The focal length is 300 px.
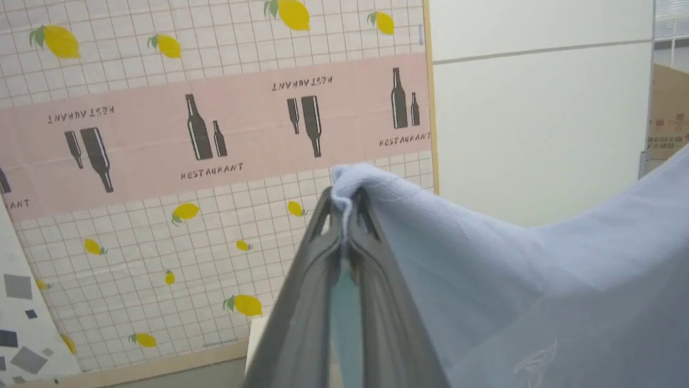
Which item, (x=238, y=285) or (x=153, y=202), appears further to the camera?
(x=238, y=285)

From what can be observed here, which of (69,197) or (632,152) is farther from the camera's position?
(632,152)

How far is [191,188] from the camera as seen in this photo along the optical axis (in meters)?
0.835

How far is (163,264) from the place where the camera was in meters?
0.880

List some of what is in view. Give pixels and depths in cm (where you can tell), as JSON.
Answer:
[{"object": "printed screen", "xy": [185, 131], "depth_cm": 78.6}, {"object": "brown cardboard box", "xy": [684, 109]}]

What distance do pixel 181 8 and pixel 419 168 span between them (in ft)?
2.655

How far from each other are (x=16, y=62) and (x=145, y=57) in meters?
0.306

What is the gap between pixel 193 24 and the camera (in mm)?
716

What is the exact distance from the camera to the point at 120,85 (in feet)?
2.349

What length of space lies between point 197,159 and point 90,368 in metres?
0.784

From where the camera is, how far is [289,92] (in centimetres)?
82.2

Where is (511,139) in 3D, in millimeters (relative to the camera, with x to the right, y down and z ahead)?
(686, -227, 1239)

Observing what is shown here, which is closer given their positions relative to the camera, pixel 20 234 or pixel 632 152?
pixel 20 234

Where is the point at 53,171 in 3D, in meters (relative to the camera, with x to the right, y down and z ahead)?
(-0.776, -0.057, 0.739)

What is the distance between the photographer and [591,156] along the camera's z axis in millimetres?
1369

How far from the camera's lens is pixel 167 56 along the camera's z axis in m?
0.723

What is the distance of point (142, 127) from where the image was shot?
0.758 metres

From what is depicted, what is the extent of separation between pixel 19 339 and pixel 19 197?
0.468 m
